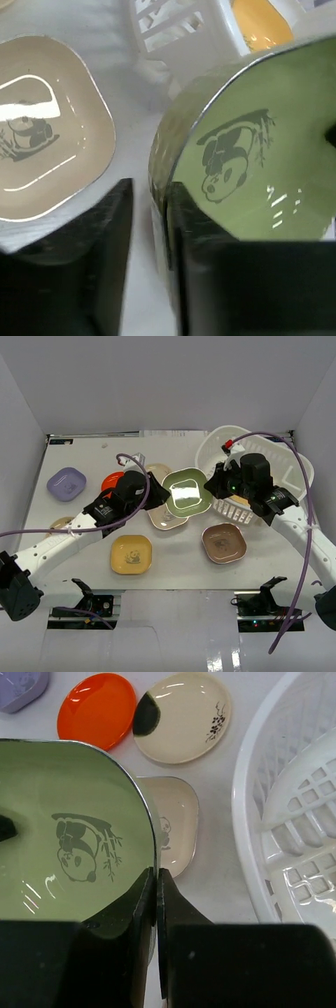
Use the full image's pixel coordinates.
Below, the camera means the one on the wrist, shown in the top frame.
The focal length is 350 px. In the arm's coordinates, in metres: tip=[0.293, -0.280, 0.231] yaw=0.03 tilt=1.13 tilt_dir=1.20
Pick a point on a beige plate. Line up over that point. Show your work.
Beige plate: pixel (20, 137)
Going straight down, the gripper lands at: (150, 188)
Offset right in the picture: about 0.003 m
Offset up in the picture: about 0.045 m
Picture right, in the arm's axes = (cos(yaw), sin(yaw)) = (cos(0.03), sin(0.03)) = (1.000, 0.030)
Picture up, in the arm's axes = (-sin(yaw), cos(yaw)) = (-0.030, 1.000)
Move = offset right * picture right + offset up * picture up = 0.003 * (1.000, 0.030) + 0.045 * (-0.030, 1.000) = (0.002, 0.045) m
Target = tip + move = (0.293, -0.280) + (0.002, 0.045) = (0.295, -0.235) m
Distance to move = sqrt(0.002^2 + 0.045^2) = 0.045 m
Lined up before the move (within 0.02 m)? 0.045 >= 0.02, so no
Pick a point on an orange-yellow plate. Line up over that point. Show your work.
Orange-yellow plate: pixel (262, 18)
Going straight down, the gripper lands at: (150, 188)
Offset right in the picture: about 0.307 m
Offset up in the picture: about 0.233 m
Picture right, in the arm's axes = (cos(yaw), sin(yaw)) = (cos(0.03), sin(0.03)) = (1.000, 0.030)
Picture up, in the arm's axes = (-sin(yaw), cos(yaw)) = (-0.030, 1.000)
Move = offset right * picture right + offset up * picture up = 0.307 * (1.000, 0.030) + 0.233 * (-0.030, 1.000) = (0.300, 0.242) m
Target = tip + move = (0.293, -0.280) + (0.300, 0.242) = (0.593, -0.038) m
Distance to move = sqrt(0.300^2 + 0.242^2) = 0.385 m
Lined up before the move (within 0.02 m)? 0.385 >= 0.02, so no
